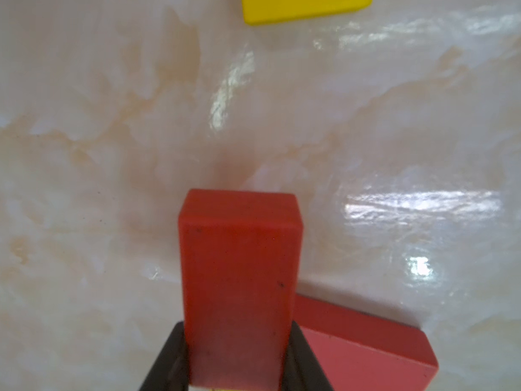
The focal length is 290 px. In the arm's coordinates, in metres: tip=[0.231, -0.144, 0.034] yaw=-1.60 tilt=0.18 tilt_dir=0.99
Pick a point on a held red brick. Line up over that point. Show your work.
Held red brick: at (238, 272)
Spot straight below the gripper: (236, 334)
Offset right in the picture: about 0.003 m
Offset up in the picture: about 0.034 m
Picture right, in the arm's axes = (cos(yaw), sin(yaw)) = (cos(-1.60), sin(-1.60)) = (-0.029, -1.000)
Picture up, in the arm's axes = (-sin(yaw), cos(yaw)) = (1.000, -0.029)
Move = offset right * picture right + offset up * picture up = 0.003 * (-0.029, -1.000) + 0.034 * (1.000, -0.029) = (0.034, -0.004) m
Target = tip + move = (0.231, -0.144) + (0.034, -0.004) = (0.265, -0.148) m
Distance to move = sqrt(0.034^2 + (-0.004)^2) = 0.034 m
Lined up to begin with (within 0.02 m)? 0.034 >= 0.02, so no
